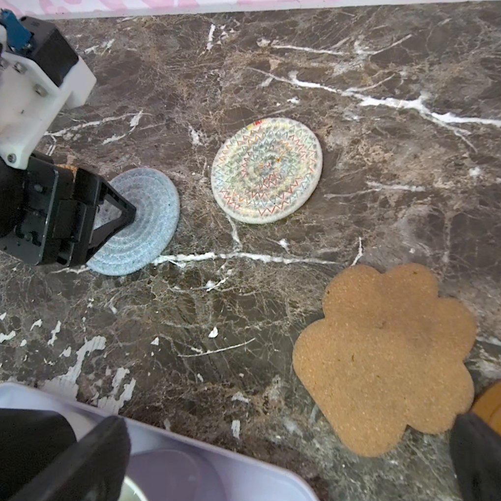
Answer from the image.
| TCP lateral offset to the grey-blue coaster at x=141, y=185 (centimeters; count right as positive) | -14.3 |
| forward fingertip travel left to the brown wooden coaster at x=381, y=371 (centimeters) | 10.5 |
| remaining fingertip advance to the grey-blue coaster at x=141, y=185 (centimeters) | 26.1 |
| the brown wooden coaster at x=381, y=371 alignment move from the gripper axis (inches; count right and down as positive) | (2.6, 3.5) |
